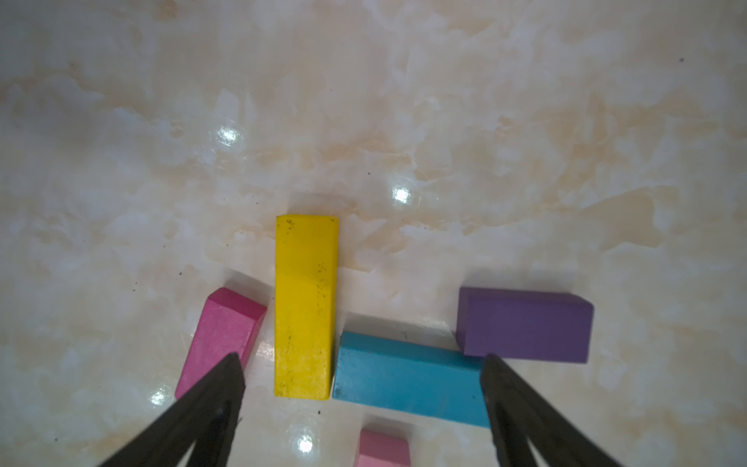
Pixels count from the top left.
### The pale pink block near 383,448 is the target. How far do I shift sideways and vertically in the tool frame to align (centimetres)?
Right by 0.9 cm, down by 8.1 cm

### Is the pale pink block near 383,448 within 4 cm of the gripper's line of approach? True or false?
False

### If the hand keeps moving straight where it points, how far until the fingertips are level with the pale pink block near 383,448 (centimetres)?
1.6 cm

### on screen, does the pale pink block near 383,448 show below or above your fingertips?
Below

